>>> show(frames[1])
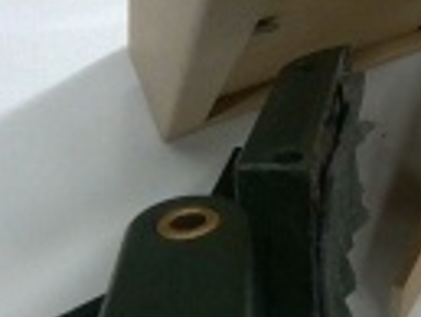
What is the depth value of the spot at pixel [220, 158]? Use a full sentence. From the viewpoint of this photo, the spot at pixel [220, 158] is 0.171 meters away.
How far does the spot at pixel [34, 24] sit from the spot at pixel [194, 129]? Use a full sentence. The vector from the spot at pixel [194, 129] to the spot at pixel [34, 24] has a length of 0.053 meters.
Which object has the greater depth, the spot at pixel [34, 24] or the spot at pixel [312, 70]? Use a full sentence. Checking the spot at pixel [34, 24] against the spot at pixel [312, 70], the farther from the camera turns out to be the spot at pixel [34, 24].
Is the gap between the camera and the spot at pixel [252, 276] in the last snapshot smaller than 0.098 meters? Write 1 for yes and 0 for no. 1
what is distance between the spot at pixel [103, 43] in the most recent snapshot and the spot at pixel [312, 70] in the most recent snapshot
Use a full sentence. The segment joining the spot at pixel [103, 43] in the most recent snapshot and the spot at pixel [312, 70] in the most recent snapshot has a length of 0.104 meters.
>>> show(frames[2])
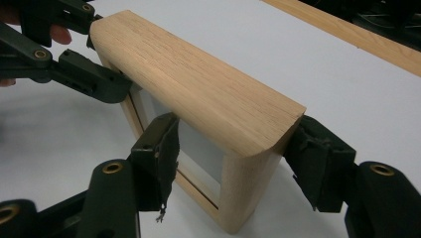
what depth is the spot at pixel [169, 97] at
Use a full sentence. The estimated depth of the spot at pixel [169, 97] from the camera is 0.082 meters.
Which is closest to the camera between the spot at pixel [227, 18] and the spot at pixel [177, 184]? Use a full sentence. When the spot at pixel [227, 18] and the spot at pixel [177, 184] are compared by distance to the camera, the closer is the spot at pixel [177, 184].
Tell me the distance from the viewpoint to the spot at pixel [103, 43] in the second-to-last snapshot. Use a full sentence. The picture puts the spot at pixel [103, 43] in the second-to-last snapshot at a depth of 0.189 meters.
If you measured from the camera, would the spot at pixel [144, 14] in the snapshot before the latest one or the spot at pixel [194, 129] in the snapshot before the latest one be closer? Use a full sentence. Looking at the spot at pixel [144, 14] in the snapshot before the latest one and the spot at pixel [194, 129] in the snapshot before the latest one, the camera sits closer to the spot at pixel [144, 14] in the snapshot before the latest one.
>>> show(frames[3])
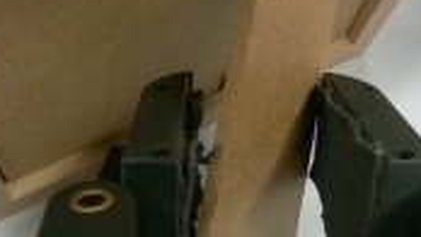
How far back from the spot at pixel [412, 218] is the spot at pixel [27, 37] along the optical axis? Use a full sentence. Relative to the spot at pixel [412, 218], the spot at pixel [27, 37] is further back by 0.029 meters.
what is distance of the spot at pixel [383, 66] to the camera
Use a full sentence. Along the camera's viewing axis, the spot at pixel [383, 66] is 0.182 meters out.
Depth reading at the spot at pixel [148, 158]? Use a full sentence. The spot at pixel [148, 158] is at a depth of 0.072 meters.
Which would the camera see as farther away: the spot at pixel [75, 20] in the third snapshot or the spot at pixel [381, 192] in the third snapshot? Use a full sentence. Given the spot at pixel [75, 20] in the third snapshot and the spot at pixel [381, 192] in the third snapshot, the farther one from the lens is the spot at pixel [75, 20] in the third snapshot.
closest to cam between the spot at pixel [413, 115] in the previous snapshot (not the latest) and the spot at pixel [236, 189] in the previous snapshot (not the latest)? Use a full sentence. Of the spot at pixel [236, 189] in the previous snapshot (not the latest) and the spot at pixel [413, 115] in the previous snapshot (not the latest), the one nearer the lens is the spot at pixel [236, 189] in the previous snapshot (not the latest).
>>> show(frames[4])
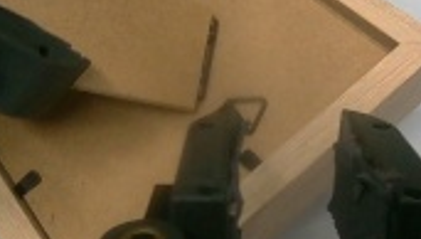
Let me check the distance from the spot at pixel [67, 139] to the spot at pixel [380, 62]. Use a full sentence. The vector from the spot at pixel [67, 139] to the spot at pixel [380, 62] has a length of 0.086 meters.
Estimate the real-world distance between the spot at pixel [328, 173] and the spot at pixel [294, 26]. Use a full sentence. The real-world distance between the spot at pixel [328, 173] and the spot at pixel [294, 26] is approximately 0.044 meters.
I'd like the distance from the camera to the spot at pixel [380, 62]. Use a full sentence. The spot at pixel [380, 62] has a depth from the camera of 0.136 meters.
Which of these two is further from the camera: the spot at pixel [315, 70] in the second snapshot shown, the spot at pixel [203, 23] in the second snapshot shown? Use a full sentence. Of the spot at pixel [315, 70] in the second snapshot shown and the spot at pixel [203, 23] in the second snapshot shown, the more distant from the viewpoint is the spot at pixel [203, 23] in the second snapshot shown.
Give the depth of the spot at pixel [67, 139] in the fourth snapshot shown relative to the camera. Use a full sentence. From the lens, the spot at pixel [67, 139] in the fourth snapshot shown is about 0.149 meters away.
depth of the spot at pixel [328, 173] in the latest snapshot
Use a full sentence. The camera sees the spot at pixel [328, 173] in the latest snapshot at a depth of 0.138 meters.
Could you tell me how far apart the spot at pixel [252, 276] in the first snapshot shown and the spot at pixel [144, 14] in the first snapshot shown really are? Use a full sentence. Measured in 3D, the distance from the spot at pixel [252, 276] in the first snapshot shown to the spot at pixel [144, 14] in the first snapshot shown is 0.076 meters.
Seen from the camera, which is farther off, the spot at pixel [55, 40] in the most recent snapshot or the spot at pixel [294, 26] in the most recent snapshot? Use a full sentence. Between the spot at pixel [55, 40] in the most recent snapshot and the spot at pixel [294, 26] in the most recent snapshot, the more distant from the lens is the spot at pixel [294, 26] in the most recent snapshot.
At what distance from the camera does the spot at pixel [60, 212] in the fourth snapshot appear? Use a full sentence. The camera is separated from the spot at pixel [60, 212] in the fourth snapshot by 0.139 meters.
